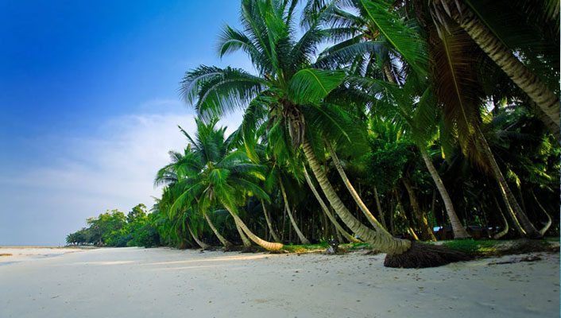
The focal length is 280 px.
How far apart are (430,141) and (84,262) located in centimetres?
1968

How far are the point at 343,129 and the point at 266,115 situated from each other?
2.65 m

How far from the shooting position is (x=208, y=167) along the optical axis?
55.2ft

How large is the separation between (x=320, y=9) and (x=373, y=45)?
2.11 m

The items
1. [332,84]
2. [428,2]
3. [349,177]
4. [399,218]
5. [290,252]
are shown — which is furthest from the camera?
[399,218]

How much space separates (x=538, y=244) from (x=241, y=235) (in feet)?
46.3

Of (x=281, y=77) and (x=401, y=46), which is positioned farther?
(x=281, y=77)

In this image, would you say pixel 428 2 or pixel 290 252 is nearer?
pixel 428 2

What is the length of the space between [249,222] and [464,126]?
24818 millimetres

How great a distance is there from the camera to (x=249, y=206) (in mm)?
24953

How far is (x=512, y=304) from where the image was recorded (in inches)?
132

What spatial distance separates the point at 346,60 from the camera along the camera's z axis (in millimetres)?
8094

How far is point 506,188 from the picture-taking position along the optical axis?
991 centimetres

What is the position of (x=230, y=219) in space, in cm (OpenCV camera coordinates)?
(-464, 559, 2591)

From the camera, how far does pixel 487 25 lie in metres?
4.63

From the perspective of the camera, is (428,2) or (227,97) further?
(227,97)

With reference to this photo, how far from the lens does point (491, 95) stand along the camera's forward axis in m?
7.36

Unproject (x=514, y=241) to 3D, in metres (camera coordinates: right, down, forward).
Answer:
(6.82, 2.40, 8.21)

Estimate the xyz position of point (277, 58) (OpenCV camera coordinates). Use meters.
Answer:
(-0.08, -2.73, 7.66)

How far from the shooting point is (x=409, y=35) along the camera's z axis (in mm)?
5543

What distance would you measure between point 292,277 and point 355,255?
4300mm

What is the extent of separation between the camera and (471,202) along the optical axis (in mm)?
20016

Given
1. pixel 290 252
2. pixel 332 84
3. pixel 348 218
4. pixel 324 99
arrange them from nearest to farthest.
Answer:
pixel 332 84 < pixel 348 218 < pixel 324 99 < pixel 290 252
